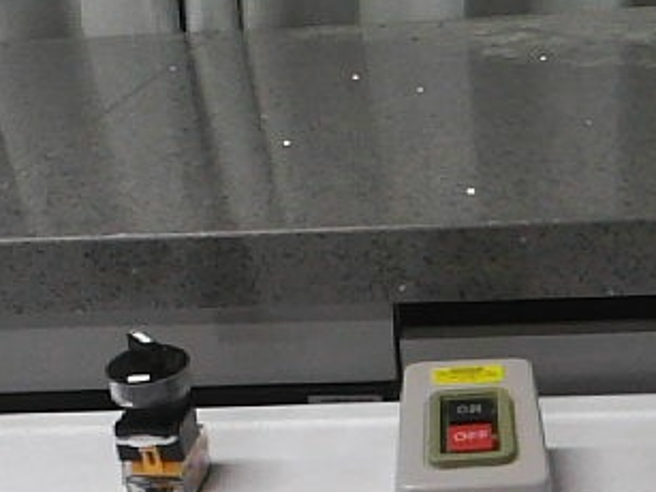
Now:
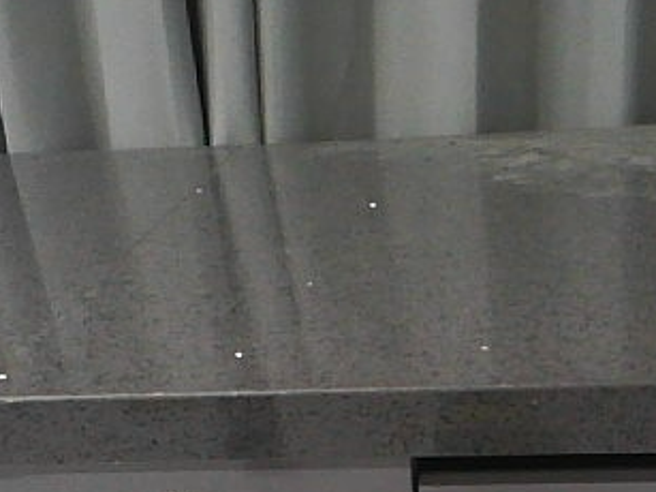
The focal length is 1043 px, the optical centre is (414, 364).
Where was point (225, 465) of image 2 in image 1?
[194, 316]
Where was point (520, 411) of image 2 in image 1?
[507, 251]
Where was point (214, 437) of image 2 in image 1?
[182, 283]
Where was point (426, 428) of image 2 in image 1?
[407, 271]
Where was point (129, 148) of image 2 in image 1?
[102, 36]
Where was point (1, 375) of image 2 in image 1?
out of view
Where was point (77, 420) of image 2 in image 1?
[35, 265]
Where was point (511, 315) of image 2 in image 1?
[499, 164]
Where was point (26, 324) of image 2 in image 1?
out of view
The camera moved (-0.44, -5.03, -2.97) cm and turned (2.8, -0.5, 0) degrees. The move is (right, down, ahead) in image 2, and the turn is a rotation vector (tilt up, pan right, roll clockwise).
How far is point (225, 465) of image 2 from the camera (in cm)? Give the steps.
Match in image 1: (194, 316)
Lens distortion: small
Corrected for the turn = (194, 316) rotated by (-2.8, 0.5, 0) degrees = (204, 367)
Disparity in y = 367 − 465 = -98 px
Pixels from centre = 367 − 364 = 3 px
Depth = (focal length × move down − pixels from centre × move ahead) ÷ disparity = (1043 × (-5.03) − 3 × (-2.97)) ÷ (-98) = (-5246.29 − (-8.91)) ÷ (-98) = -5237.38 ÷ (-98) = 53.4 cm
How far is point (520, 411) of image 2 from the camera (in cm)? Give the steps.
Match in image 1: (507, 251)
Lens distortion: small
Corrected for the turn = (507, 251) rotated by (-2.8, 0.5, 0) degrees = (516, 302)
Disparity in y = 302 − 411 = -109 px
Pixels from centre = 302 − 364 = -62 px
Depth = (focal length × move down − pixels from centre × move ahead) ÷ disparity = (1043 × (-5.03) − (-62) × (-2.97)) ÷ (-109) = (-5246.29 − 184.14) ÷ (-109) = -5430.43 ÷ (-109) = 49.8 cm
